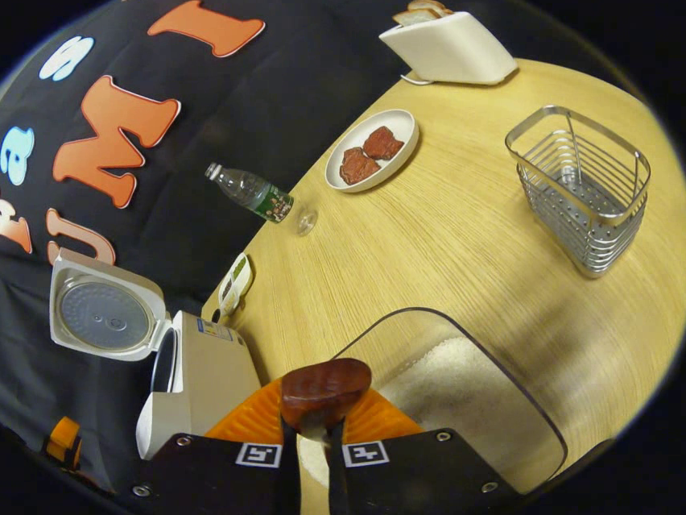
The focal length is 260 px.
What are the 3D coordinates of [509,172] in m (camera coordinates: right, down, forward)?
(0.188, -0.106, 0.231)

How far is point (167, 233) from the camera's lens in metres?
0.64

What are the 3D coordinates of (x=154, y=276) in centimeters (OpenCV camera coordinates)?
(-63.5, 7.4, 70.7)

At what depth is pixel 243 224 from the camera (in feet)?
2.34

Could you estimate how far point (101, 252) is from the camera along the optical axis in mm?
562

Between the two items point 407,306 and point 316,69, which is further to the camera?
point 316,69

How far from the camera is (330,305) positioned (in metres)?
0.36

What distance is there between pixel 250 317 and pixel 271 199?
0.971 feet

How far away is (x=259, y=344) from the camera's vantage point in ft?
1.46

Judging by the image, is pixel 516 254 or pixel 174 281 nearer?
pixel 516 254

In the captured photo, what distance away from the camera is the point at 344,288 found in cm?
35.5

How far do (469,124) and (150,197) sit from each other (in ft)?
2.46

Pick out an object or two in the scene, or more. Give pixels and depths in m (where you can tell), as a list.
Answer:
- meat plate (372, 150): 0.425 m
- open rice cooker (195, 367): 0.252 m
- wooden spoon (324, 390)
- small divided dish (235, 283): 0.631 m
- toaster (448, 45)
- wire chopstick holder (581, 186)

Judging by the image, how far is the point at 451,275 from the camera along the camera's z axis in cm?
24.3

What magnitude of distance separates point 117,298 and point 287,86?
2.108ft

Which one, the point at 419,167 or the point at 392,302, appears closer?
the point at 392,302

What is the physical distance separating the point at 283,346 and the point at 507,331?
32.9cm

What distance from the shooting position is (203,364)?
26.8 cm
